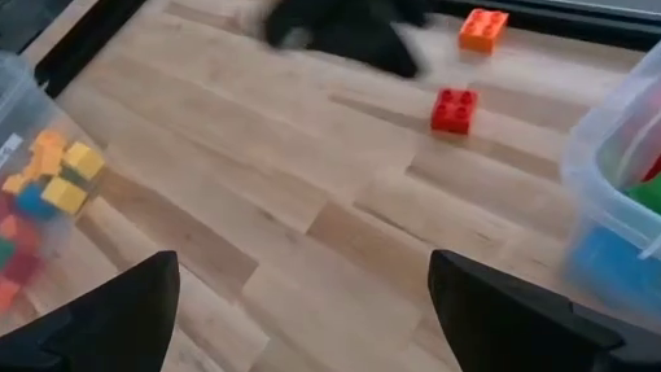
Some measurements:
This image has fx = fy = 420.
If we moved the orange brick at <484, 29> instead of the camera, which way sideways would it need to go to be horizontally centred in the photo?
Left.
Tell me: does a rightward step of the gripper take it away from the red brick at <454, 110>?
No.
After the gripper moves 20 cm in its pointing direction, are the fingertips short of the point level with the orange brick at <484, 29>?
Yes.
